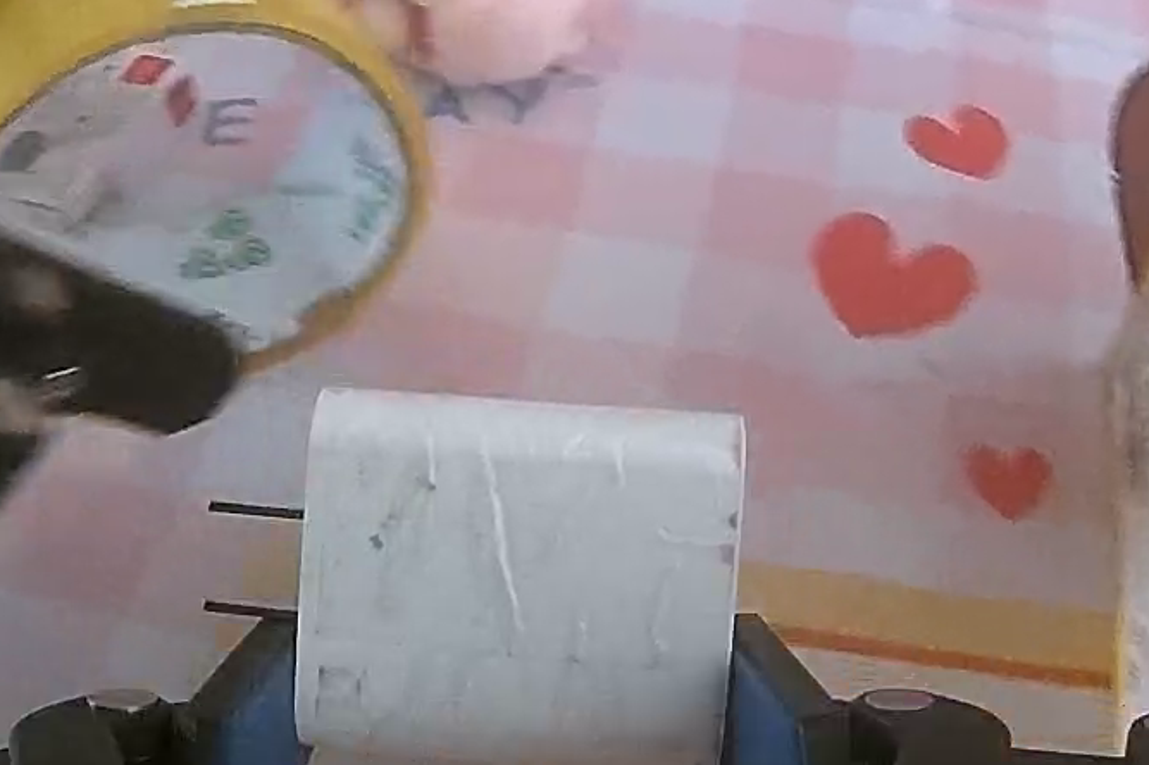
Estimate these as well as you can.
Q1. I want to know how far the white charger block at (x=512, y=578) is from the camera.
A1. Its depth is about 12.4 cm.

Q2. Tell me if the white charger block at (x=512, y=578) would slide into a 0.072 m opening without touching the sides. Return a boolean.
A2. true

